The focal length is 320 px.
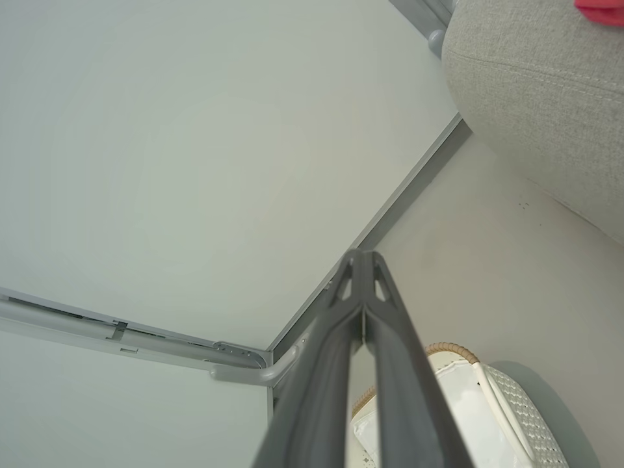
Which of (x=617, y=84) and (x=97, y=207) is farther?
(x=97, y=207)

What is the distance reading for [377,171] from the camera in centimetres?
73.1

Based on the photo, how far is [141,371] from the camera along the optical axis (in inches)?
30.76

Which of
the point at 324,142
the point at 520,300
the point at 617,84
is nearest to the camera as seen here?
the point at 617,84

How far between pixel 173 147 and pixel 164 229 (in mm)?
196

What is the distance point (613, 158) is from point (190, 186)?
2.263ft

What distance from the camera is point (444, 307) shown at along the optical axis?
23.57 inches

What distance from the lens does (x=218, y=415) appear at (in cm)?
79.5

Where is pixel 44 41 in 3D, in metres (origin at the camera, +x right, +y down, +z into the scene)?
(-0.419, -0.303, 0.531)

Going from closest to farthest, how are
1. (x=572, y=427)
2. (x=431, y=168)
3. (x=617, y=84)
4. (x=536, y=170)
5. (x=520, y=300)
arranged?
(x=617, y=84) → (x=536, y=170) → (x=572, y=427) → (x=520, y=300) → (x=431, y=168)

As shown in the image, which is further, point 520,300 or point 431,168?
point 431,168

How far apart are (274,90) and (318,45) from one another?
11.5cm

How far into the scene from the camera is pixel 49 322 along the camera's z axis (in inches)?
30.78

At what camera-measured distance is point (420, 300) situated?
66.1 cm

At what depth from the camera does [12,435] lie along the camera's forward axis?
58.0cm

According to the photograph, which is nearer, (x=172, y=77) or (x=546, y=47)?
(x=546, y=47)

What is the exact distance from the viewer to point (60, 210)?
0.69 metres

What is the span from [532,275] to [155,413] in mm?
804

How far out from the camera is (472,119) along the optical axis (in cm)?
35.7

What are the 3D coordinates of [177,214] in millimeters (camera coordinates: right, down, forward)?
(-291, -43, 736)

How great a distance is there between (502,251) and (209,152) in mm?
593

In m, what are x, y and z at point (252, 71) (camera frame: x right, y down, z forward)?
(-0.106, -0.296, 0.593)

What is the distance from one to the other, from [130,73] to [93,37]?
0.224 feet
